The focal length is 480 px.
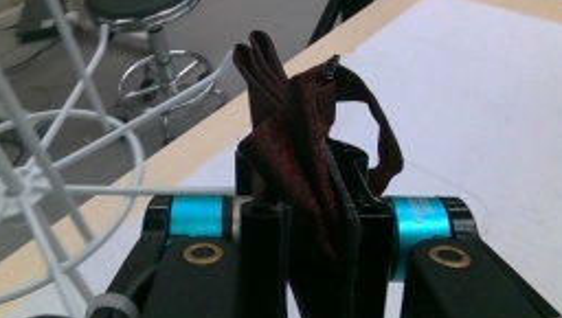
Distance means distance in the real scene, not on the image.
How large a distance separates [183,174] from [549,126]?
0.366 m

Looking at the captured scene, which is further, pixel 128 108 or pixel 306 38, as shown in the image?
pixel 306 38

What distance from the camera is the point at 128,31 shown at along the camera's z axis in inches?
45.64

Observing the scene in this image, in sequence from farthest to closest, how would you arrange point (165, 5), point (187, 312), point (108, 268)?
point (165, 5) → point (108, 268) → point (187, 312)

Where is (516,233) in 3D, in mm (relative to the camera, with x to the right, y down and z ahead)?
(189, 60, 395)

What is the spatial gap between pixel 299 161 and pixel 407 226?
2.4cm

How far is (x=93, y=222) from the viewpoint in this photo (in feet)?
1.461

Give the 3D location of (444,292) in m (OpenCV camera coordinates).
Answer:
(0.022, 0.018, 0.066)

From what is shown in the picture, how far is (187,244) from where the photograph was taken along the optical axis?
75 mm

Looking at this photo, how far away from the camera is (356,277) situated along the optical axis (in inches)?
3.39

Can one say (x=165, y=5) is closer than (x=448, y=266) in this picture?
No

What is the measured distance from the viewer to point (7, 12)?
2227 mm

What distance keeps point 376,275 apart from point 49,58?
210.2 cm

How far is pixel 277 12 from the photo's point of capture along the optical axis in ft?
6.674

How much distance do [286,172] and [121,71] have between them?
5.976 feet

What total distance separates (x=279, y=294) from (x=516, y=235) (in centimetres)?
36.2

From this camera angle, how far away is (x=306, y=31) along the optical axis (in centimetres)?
190.4

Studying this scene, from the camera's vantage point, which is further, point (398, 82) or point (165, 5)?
point (165, 5)

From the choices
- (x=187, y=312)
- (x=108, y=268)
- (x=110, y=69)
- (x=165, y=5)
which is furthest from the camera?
(x=110, y=69)

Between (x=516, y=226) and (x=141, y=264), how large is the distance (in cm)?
38.9

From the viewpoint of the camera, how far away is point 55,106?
1.664 m

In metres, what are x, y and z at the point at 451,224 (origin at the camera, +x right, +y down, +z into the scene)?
(0.030, 0.012, 0.086)

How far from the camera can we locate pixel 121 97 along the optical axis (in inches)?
57.32
